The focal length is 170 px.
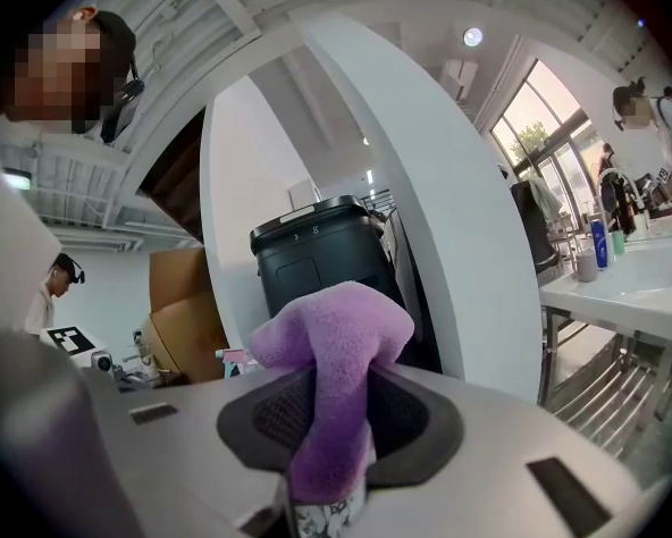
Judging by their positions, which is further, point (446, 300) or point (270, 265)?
point (270, 265)

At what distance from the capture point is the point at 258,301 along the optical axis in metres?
0.844

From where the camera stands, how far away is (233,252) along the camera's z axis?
784 mm

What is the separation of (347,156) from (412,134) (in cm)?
543.4

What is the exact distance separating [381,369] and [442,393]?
3.6cm

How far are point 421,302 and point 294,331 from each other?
0.816m

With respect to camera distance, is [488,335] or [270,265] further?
[270,265]

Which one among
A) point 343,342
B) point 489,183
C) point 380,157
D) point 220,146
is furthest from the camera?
point 220,146

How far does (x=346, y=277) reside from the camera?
1.975ft

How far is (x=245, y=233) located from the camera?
0.913 m

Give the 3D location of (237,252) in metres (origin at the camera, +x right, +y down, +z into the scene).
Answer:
(-0.505, -0.087, 0.814)

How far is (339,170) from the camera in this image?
520.6 centimetres

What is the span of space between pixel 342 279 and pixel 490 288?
0.441 metres

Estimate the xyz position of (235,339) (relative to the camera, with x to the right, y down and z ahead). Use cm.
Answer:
(-44.7, 31.1, 66.4)

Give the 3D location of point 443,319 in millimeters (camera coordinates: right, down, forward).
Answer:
(252, 118, 352)

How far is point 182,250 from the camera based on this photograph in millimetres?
590

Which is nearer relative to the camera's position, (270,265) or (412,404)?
(412,404)

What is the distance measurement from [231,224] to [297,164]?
221.2cm

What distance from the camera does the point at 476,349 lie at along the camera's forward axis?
250 millimetres

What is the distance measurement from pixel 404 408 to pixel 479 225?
33.2 cm

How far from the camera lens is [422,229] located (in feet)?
1.066

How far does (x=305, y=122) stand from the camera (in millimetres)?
3387

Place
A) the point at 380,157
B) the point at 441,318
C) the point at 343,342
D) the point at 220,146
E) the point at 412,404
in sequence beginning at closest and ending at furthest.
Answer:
the point at 412,404 → the point at 343,342 → the point at 441,318 → the point at 380,157 → the point at 220,146
